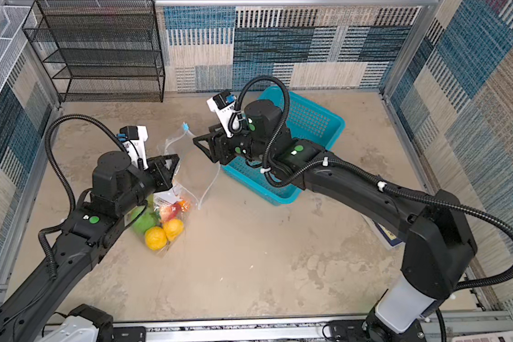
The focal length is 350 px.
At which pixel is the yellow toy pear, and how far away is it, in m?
(156, 236), 0.853 m
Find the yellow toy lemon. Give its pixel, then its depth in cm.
(174, 228), 87.7 cm
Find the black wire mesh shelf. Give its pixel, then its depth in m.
(97, 50), 1.124 m
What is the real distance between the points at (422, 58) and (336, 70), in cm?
25.5
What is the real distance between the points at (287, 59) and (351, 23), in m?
0.221
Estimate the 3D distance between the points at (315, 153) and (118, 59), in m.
0.777
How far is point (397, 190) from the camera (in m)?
0.504
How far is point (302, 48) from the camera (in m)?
1.136
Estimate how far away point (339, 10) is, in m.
1.029
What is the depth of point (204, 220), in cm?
94.1
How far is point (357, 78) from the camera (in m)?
1.231
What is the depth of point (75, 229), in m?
0.556
